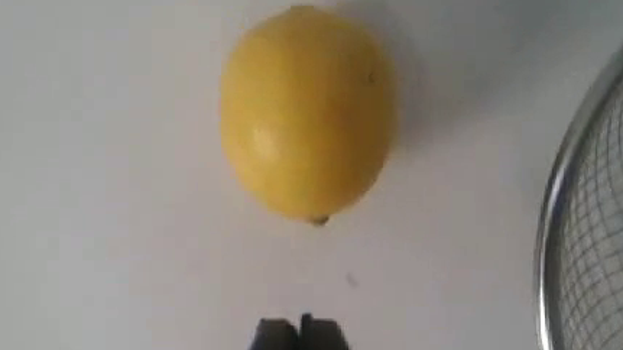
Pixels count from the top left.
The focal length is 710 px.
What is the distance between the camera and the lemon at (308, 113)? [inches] 8.1 inches
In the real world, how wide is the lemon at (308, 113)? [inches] 2.2 inches
